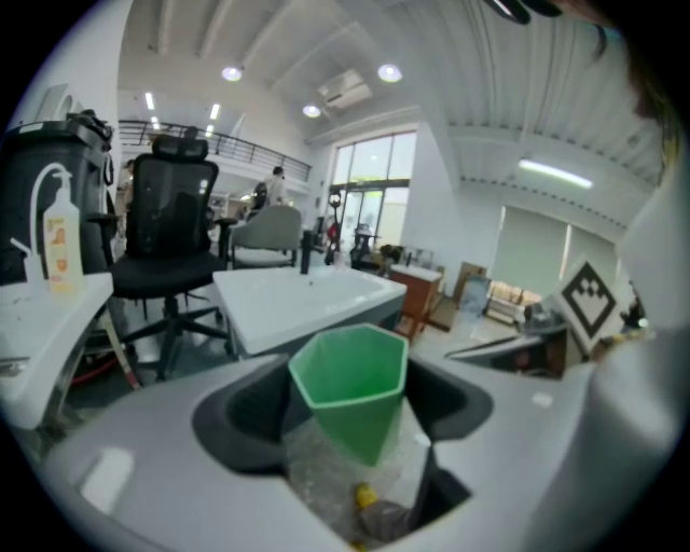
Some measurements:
> How far off is the point at <334, 361> from whoever took this picture?
0.4 feet
> Depth difference? the point at <204, 327> vs. the green hexagonal cup at <352, 389>.
1.7 feet
> What's the z-distance of the point at <204, 233> from the camera?
2.4 feet
> Between the green hexagonal cup at <352, 389> and the point at <399, 166>, how far is it?
18.5 feet
> Report the depth value at the point at <416, 261>.
12.5 feet
> How far off is the point at <334, 361> from the point at <416, 261>?
13.5 feet
> Check whether the distance from the camera to the point at <447, 335> exceeds 5 feet. Return a boolean.
True
> Who is nearer to the camera, the point at <445, 341> or the point at <399, 166>?
The point at <445, 341>
